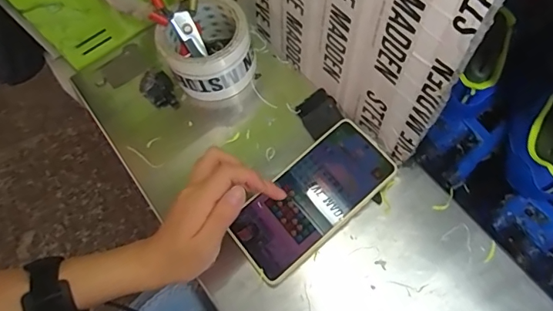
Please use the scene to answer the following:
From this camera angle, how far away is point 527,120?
1.465ft

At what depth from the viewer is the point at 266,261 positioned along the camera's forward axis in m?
0.437

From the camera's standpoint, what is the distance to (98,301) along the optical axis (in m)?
0.411

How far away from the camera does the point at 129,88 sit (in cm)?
65.5

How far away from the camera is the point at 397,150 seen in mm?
444

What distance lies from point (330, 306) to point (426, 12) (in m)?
0.274

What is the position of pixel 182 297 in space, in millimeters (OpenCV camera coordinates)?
(-111, 167, 567)

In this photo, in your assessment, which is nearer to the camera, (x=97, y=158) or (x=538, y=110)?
(x=538, y=110)

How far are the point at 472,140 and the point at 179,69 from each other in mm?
339

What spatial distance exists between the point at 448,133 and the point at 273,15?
241 millimetres

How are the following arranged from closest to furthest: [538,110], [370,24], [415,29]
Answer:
[415,29] < [370,24] < [538,110]

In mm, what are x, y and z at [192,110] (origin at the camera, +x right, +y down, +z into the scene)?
(-134, -74, 731)

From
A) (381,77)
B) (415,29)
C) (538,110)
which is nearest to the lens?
(415,29)

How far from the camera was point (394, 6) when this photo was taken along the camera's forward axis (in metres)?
0.321

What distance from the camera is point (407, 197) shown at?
17.86 inches

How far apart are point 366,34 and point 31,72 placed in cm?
45.3

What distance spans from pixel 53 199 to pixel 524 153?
1.258 m

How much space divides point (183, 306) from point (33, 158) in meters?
1.040

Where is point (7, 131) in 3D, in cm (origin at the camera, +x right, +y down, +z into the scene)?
(-82.8, -8.0, 145.4)

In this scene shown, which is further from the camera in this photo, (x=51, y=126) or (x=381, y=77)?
(x=51, y=126)

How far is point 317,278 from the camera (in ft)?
1.439

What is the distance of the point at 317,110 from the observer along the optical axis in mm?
489

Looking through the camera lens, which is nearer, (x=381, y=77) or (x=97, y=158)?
(x=381, y=77)
